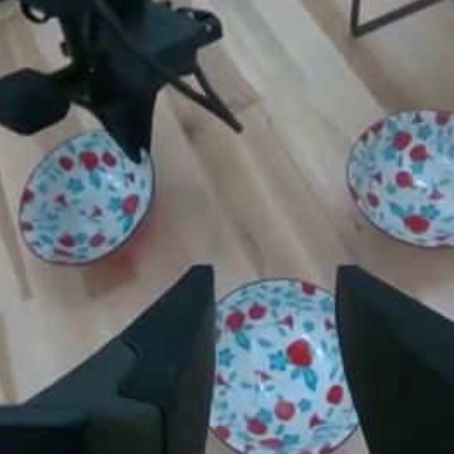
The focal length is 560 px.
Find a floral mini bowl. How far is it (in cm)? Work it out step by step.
Location: (87, 195)
Opposite edges: (33, 174), (136, 227)
Size in the image = sqrt((136 - 33)^2 + (227 - 174)^2) = 116 px
Real size ≈ 9.7 cm
Depth = focal length * real size / size in the image = 560 * 9.7 / 116 = 46.8 cm
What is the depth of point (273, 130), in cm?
52.3
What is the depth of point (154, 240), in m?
0.48
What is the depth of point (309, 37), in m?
0.57
